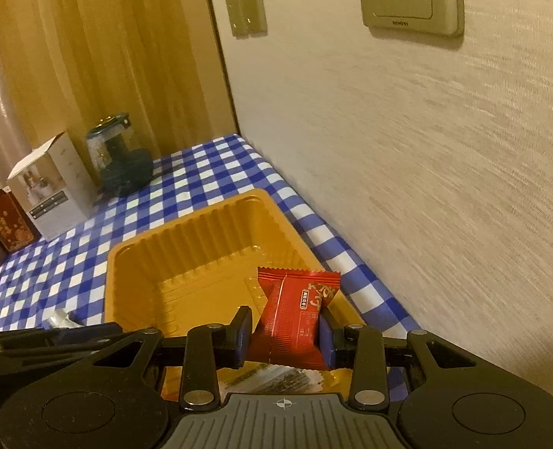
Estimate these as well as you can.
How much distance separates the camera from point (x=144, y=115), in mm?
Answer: Maybe 592 mm.
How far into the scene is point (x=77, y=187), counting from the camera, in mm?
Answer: I'd say 520 mm.
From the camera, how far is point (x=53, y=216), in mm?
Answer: Point (x=53, y=216) sits about 486 mm away.
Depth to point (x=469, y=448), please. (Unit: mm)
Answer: Depth: 33 mm.
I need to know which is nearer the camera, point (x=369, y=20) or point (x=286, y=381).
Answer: It's point (x=369, y=20).
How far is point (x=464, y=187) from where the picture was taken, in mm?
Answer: Around 152 mm.
